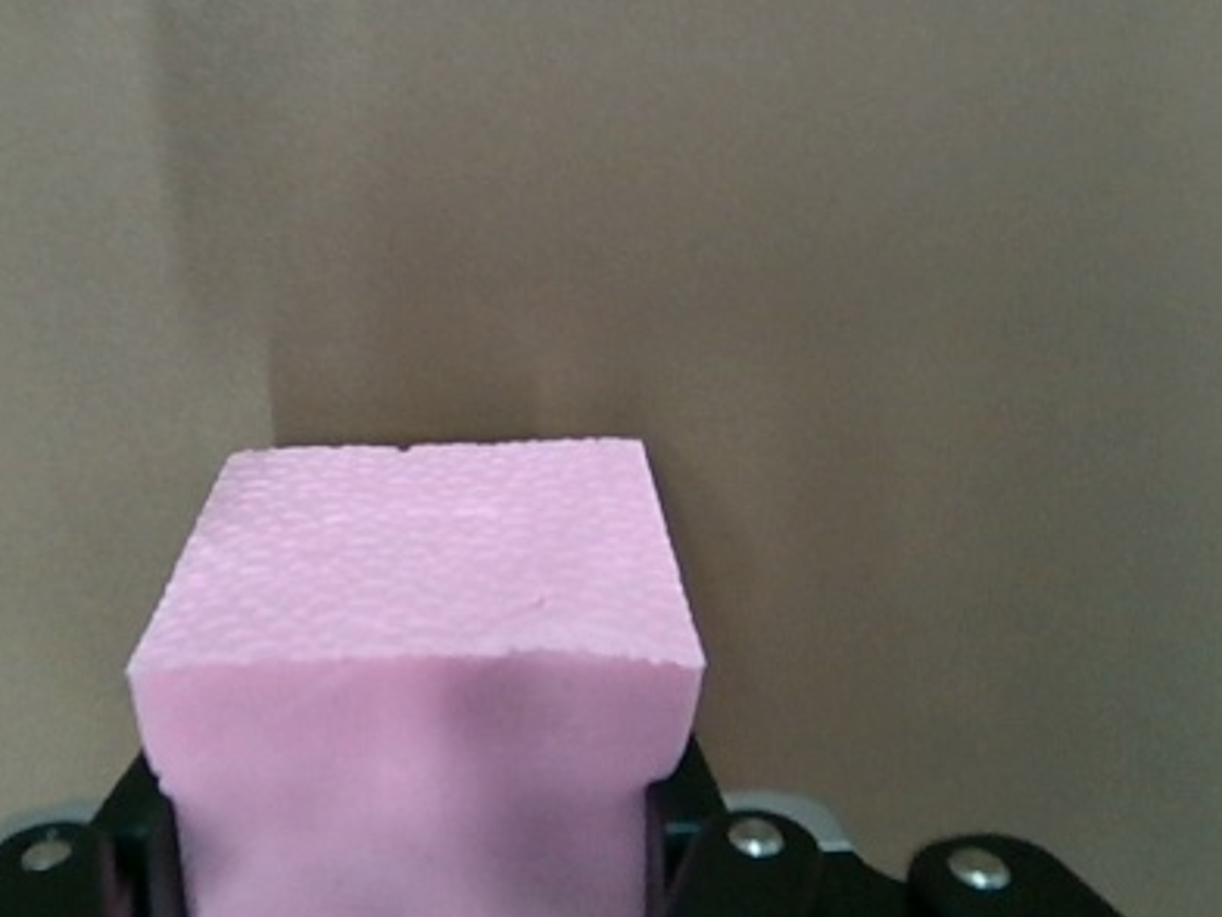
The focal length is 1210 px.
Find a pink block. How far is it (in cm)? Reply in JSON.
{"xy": [416, 675], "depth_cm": 12.5}
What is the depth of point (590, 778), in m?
0.129
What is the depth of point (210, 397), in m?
0.192
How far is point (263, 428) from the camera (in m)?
0.193
